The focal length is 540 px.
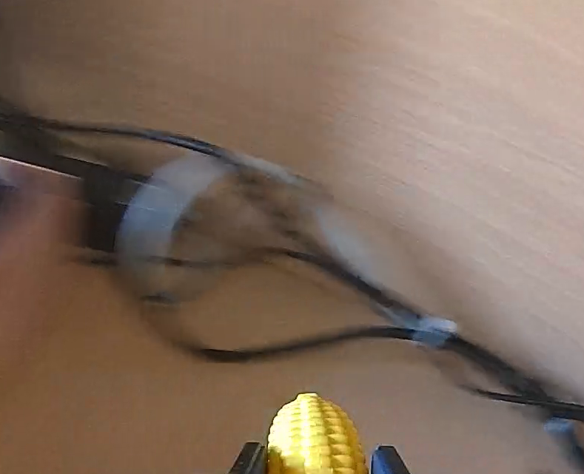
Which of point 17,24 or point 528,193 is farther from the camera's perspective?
point 17,24

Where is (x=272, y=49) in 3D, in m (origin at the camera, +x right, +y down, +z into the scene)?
(-0.012, -0.111, 0.316)

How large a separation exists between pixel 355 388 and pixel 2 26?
14.34 inches

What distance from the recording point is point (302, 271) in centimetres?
36.3

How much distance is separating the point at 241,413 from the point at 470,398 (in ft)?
0.471

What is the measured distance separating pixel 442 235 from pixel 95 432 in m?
0.222

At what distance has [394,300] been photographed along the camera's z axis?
32.6 centimetres

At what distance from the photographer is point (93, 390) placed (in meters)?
0.257

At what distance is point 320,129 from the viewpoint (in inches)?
12.87

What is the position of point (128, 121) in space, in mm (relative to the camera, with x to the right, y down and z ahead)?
(-111, -81, 365)

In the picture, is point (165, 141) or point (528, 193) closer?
point (528, 193)

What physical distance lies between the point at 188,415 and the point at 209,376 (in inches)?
1.14

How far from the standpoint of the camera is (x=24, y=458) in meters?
0.215

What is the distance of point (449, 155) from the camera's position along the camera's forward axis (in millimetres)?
306

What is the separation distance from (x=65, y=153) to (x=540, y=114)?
0.310 m

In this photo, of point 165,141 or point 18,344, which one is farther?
point 165,141

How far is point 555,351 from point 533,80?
6.71 inches

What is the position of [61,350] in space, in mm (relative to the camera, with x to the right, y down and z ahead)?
(-122, 56, 272)

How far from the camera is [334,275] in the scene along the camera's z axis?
35.3 cm

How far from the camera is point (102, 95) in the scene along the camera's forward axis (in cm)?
36.3

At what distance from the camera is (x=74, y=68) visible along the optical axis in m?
0.362
